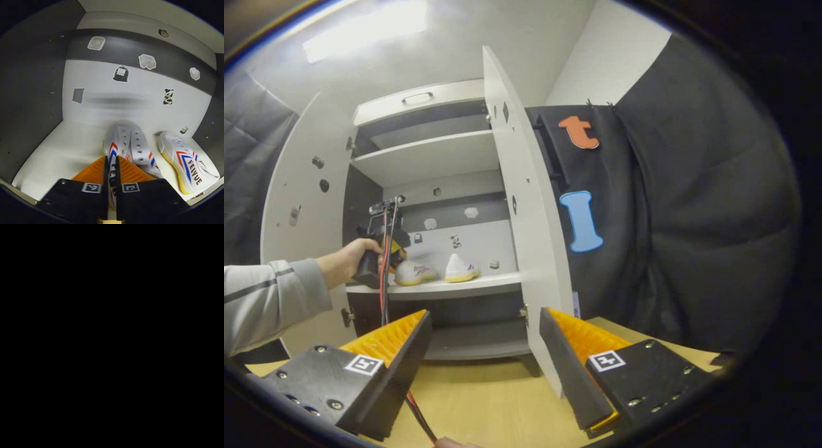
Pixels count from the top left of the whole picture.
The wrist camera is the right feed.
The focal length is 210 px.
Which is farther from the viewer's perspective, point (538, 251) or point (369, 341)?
point (538, 251)

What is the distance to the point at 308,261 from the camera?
0.594 ft

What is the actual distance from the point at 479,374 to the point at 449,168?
817 mm

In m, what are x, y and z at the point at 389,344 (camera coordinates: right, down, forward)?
(-0.069, 0.077, 0.077)

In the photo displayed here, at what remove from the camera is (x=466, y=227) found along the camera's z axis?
76.8 cm

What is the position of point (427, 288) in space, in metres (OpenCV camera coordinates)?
(-0.212, 0.169, 0.412)

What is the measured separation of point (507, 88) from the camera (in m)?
0.274

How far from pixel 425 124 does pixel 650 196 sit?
1151 mm

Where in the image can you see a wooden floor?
[483, 402]

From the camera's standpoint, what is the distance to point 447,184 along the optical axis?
0.800 meters

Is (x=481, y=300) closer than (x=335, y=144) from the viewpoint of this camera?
No

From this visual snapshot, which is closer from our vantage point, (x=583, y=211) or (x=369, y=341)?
(x=369, y=341)

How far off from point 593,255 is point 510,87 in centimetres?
89.2

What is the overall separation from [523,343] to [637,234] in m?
0.879

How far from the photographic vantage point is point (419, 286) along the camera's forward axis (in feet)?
1.346

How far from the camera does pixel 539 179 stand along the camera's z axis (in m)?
0.226

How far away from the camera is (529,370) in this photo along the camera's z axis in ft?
1.414

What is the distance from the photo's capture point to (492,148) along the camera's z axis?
675mm
